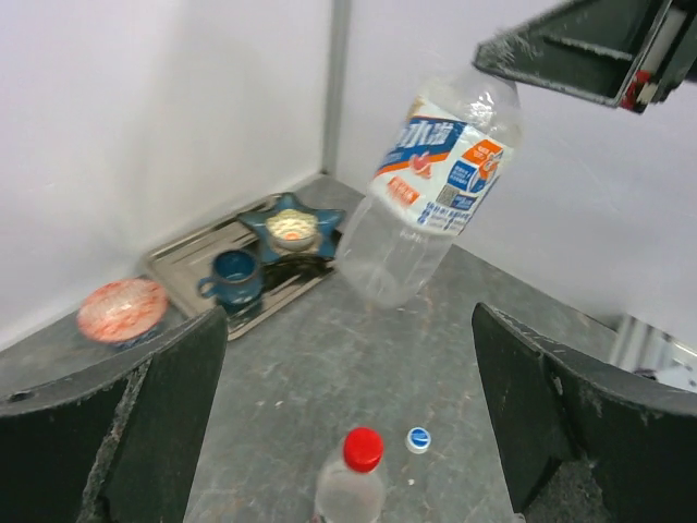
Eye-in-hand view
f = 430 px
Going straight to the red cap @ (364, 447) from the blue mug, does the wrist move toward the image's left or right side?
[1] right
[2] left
[1] right

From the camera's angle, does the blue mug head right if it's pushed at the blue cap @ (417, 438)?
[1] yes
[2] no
[1] yes

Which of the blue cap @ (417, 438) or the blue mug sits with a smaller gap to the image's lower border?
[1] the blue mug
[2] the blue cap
[2] the blue cap

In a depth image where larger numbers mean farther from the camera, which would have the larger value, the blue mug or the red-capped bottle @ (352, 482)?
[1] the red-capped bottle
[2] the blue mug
[2] the blue mug

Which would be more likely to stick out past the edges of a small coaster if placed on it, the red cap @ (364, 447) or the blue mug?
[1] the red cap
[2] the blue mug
[2] the blue mug

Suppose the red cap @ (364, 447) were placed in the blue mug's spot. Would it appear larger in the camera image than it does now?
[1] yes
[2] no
[2] no

